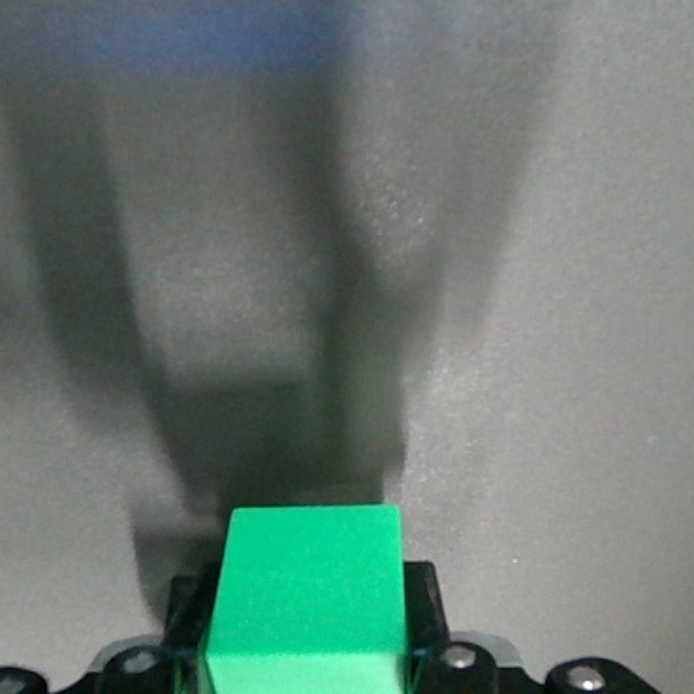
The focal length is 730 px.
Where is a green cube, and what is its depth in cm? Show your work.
Location: (309, 625)
Endpoints: (206, 634), (407, 629)
Span in the image = √((407 - 206)² + (634 - 629)²) = 201 px
Actual span ≈ 3.5 cm
Distance = focal length × actual span / span in the image = 730 × 3.5 / 201 = 12.7 cm
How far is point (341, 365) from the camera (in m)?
0.148
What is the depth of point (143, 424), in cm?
15.2
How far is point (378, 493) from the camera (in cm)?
17.1
